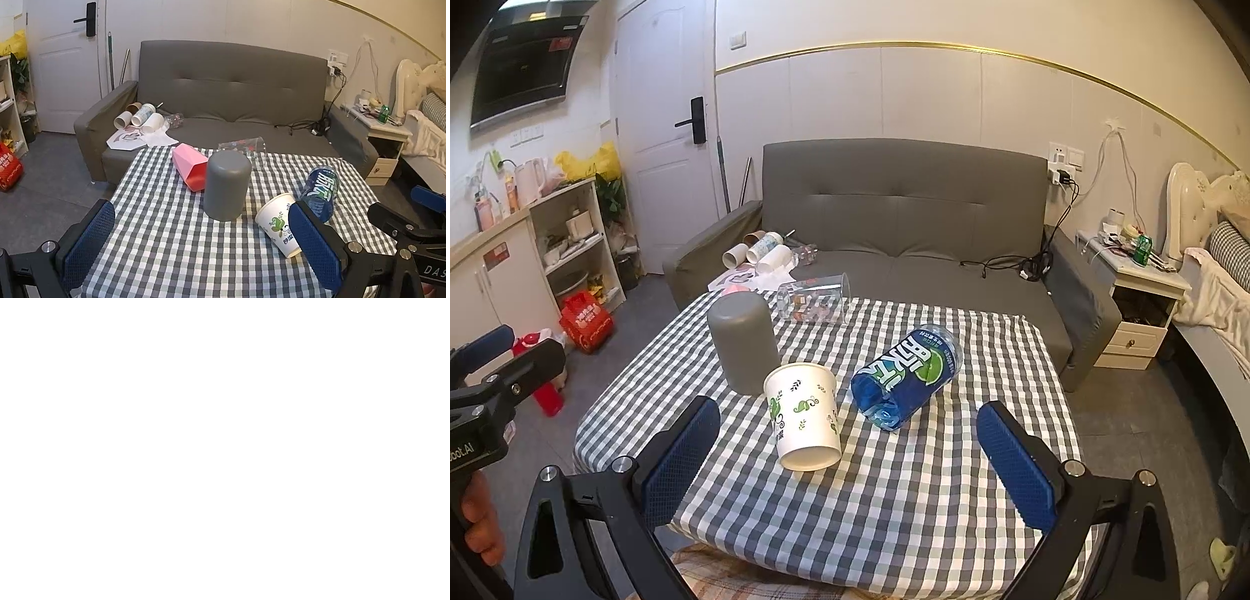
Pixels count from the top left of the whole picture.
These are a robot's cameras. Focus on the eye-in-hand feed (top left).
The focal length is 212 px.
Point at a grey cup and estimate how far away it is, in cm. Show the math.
Pixel: (226, 185)
Endpoints: (205, 183), (248, 188)
Apparent size = sqrt((248 - 205)^2 + (188 - 183)^2) = 43 px
True size ≈ 6.5 cm
Distance from the camera = focal length * true size / apparent size = 212 * 6.5 / 43 = 32.0 cm
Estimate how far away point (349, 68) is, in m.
1.131
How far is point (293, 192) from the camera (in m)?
0.398
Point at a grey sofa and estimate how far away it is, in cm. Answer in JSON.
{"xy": [229, 98], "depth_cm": 119.2}
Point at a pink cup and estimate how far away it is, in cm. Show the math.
Pixel: (190, 165)
Endpoints: (179, 174), (206, 157)
Apparent size = sqrt((206 - 179)^2 + (174 - 157)^2) = 32 px
True size ≈ 5.9 cm
Distance from the camera = focal length * true size / apparent size = 212 * 5.9 / 32 = 39.1 cm
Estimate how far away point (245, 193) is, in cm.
32.0
